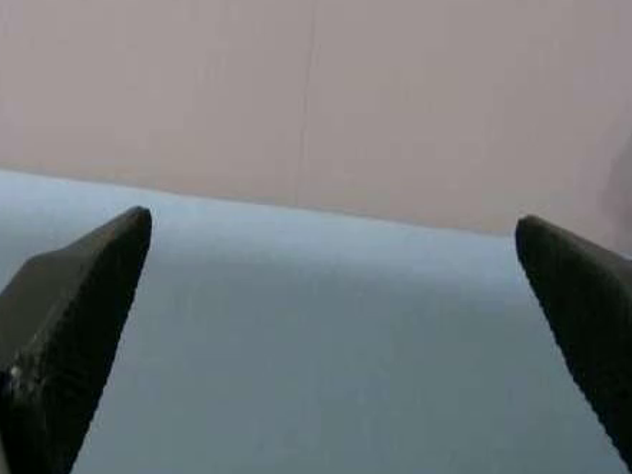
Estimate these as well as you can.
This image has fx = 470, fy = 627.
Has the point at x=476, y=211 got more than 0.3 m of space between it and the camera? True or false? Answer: True.
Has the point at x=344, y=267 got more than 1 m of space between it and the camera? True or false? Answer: False.
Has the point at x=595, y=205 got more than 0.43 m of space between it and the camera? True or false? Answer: True.
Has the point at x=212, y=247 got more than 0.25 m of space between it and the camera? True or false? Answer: True.
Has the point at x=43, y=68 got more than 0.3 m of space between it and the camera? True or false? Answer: True.
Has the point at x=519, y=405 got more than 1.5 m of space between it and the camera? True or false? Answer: False.
